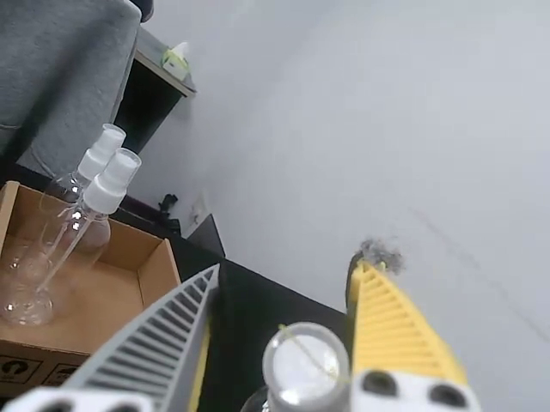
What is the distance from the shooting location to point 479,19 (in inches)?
39.39

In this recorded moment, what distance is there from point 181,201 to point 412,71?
3.073 feet

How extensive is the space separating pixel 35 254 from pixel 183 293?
248mm

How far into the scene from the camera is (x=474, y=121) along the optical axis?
36.01 inches

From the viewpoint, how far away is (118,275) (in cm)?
40.8

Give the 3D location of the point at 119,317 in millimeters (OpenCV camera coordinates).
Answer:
(-136, 108, 364)

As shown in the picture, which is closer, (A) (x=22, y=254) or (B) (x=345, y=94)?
(A) (x=22, y=254)

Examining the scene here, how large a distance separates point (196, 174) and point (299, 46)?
61.0cm

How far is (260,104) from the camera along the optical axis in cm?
143.3

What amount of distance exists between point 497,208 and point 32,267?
84.9 centimetres

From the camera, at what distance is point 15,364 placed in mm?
234

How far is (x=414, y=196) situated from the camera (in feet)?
3.119

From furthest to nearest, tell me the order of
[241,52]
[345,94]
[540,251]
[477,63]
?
[241,52] → [345,94] → [477,63] → [540,251]

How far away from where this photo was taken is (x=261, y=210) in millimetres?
1258

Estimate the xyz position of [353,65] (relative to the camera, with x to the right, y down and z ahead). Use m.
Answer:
(0.276, -0.424, 1.223)

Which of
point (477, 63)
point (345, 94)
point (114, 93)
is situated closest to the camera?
point (114, 93)

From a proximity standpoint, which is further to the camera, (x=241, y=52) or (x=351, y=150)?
(x=241, y=52)

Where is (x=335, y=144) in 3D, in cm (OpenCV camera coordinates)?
(20.9, -16.9, 116.2)

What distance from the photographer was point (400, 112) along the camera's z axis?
1057 millimetres

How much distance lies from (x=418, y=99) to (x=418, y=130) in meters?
0.090

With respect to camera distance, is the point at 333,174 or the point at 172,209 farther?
the point at 172,209

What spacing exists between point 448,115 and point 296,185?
45.5 cm

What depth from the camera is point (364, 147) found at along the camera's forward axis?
3.581 ft
